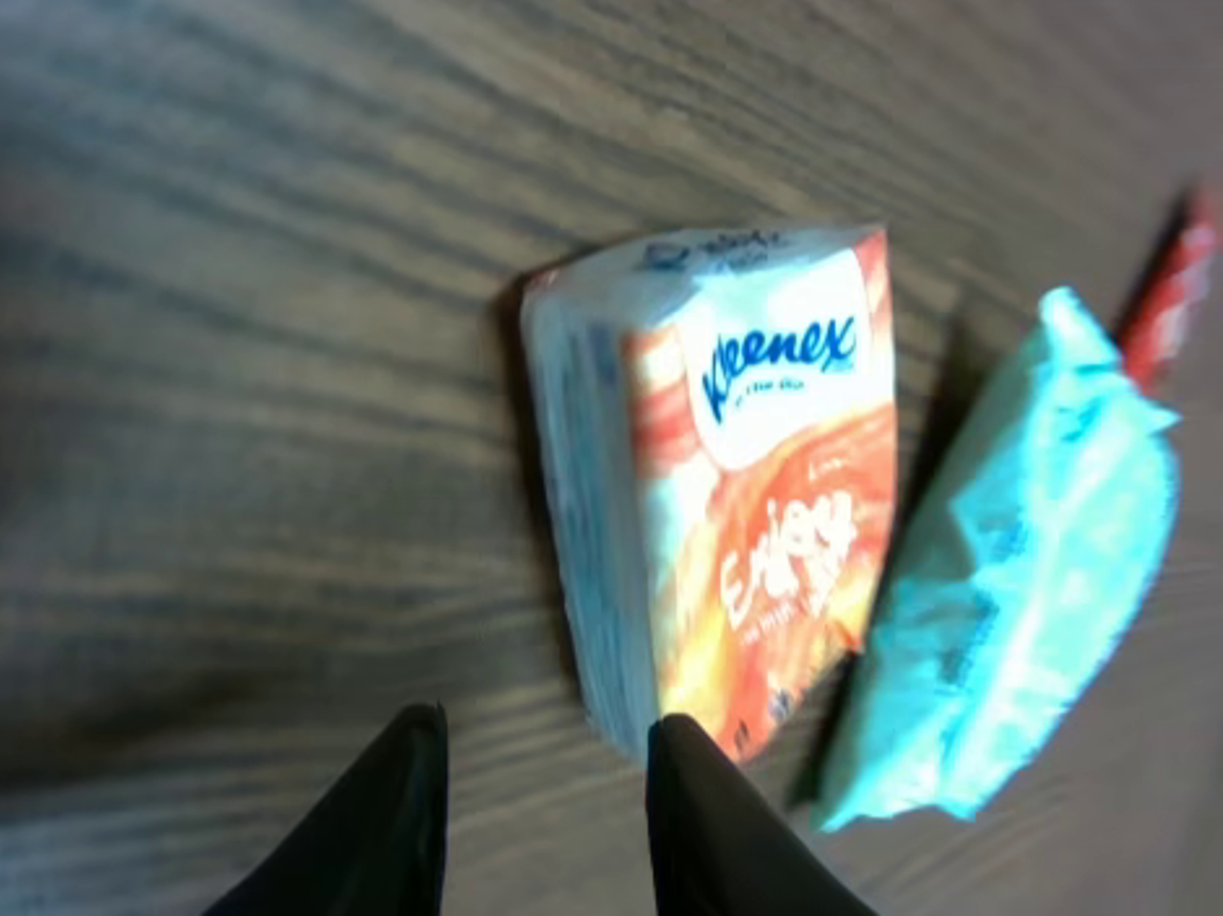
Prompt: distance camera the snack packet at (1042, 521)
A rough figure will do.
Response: 18 centimeters

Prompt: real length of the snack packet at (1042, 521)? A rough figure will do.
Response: 11 centimeters

